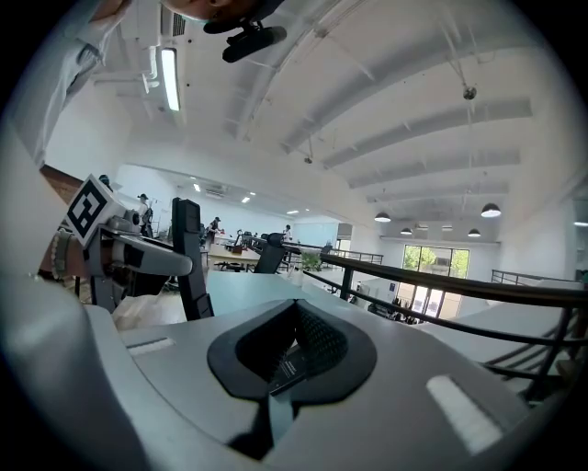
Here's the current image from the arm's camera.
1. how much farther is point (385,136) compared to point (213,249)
approximately 0.78 metres
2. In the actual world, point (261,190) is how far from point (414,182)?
approximately 5.17 metres
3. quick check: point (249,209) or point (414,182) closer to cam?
point (414,182)
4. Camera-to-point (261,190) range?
approximately 3.84 metres
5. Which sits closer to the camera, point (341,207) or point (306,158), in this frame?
point (306,158)
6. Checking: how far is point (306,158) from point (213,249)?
approximately 2.69 metres
